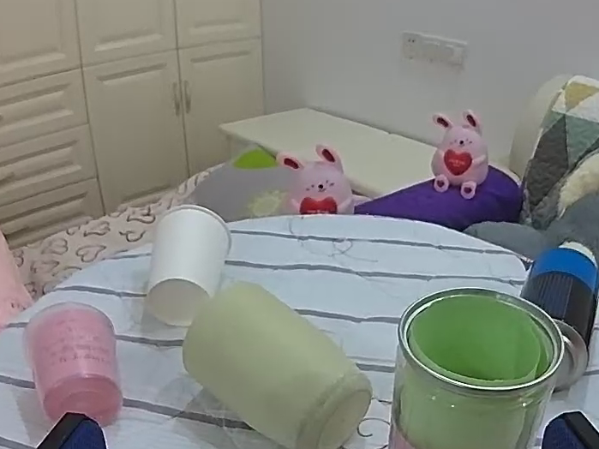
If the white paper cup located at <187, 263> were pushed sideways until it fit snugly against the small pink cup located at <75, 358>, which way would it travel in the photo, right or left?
Left.
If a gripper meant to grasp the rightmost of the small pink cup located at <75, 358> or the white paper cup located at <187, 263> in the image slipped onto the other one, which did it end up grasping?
The small pink cup.
